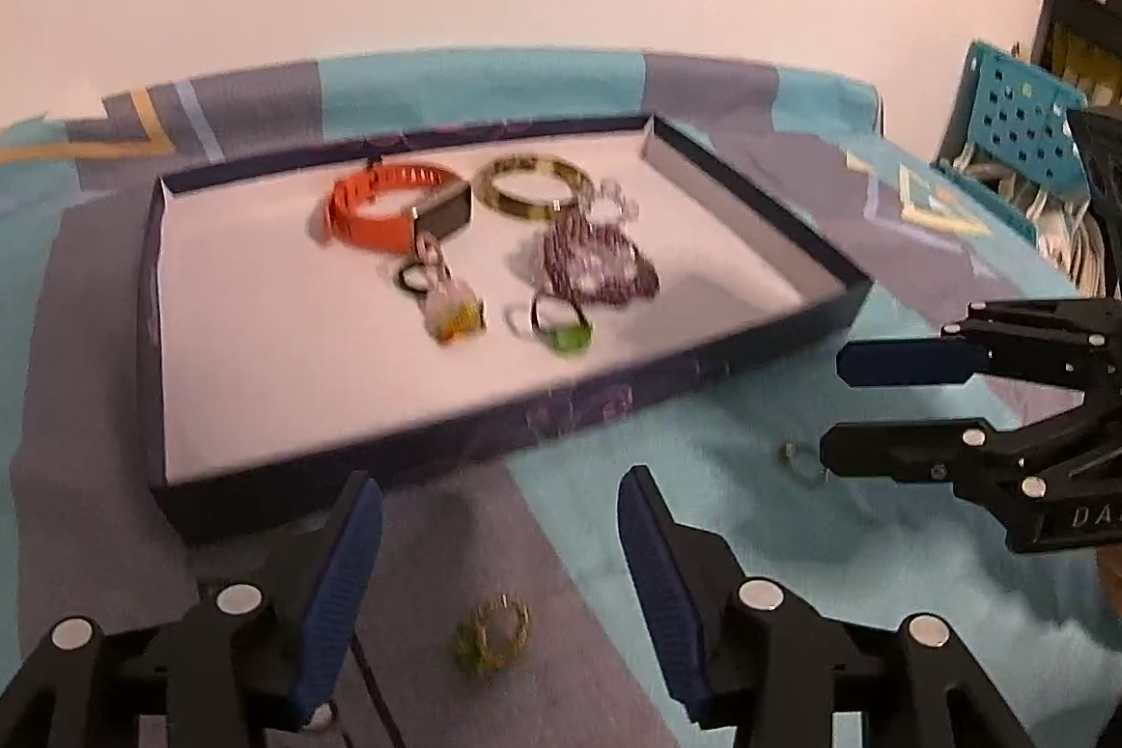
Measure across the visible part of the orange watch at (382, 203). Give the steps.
True size ≈ 6.8 cm
Opposite edges: (330, 193), (468, 221)
Size in pixels = √((468 − 330)² + (221 − 193)²) = 141 px
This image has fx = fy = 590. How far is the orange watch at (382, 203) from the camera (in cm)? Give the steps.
Depth = focal length × true size ÷ size in pixels = 590 × 6.8 ÷ 141 = 28.5 cm
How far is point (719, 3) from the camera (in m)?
0.44
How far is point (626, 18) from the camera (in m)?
0.42
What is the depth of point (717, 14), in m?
0.45
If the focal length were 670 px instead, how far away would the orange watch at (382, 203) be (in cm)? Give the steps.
Depth = focal length × true size ÷ size in pixels = 670 × 6.8 ÷ 141 = 32.3 cm
